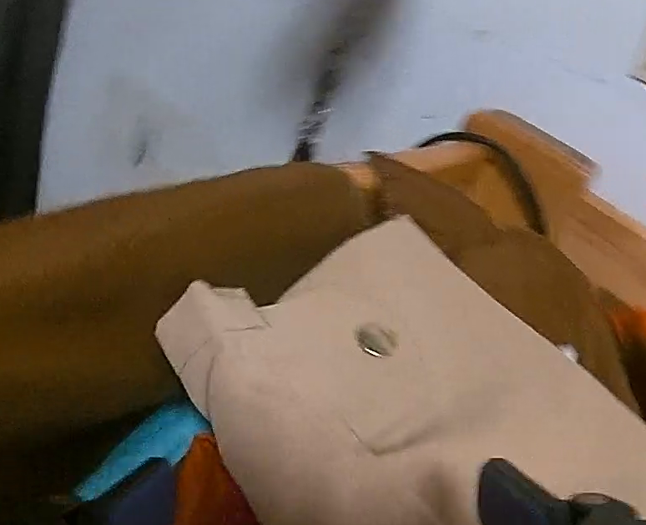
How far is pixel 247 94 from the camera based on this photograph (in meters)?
0.666

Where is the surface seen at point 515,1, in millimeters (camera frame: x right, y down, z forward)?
(166, -231, 493)

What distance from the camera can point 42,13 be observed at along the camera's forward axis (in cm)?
74.5

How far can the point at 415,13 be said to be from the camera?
545mm

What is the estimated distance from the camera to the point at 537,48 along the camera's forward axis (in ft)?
1.626

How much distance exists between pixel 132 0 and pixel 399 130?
404mm

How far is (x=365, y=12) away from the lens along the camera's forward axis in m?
0.569

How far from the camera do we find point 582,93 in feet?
1.589

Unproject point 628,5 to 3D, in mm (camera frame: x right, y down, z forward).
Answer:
(250, -218, 440)

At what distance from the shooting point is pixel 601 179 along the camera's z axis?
492 millimetres

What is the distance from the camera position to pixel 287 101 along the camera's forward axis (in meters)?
0.642

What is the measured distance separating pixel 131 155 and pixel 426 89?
41.6cm

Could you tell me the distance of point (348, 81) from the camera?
600 mm

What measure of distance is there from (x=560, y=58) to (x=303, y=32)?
0.850 ft

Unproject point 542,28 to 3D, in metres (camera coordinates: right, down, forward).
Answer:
(0.187, -0.205, 0.488)
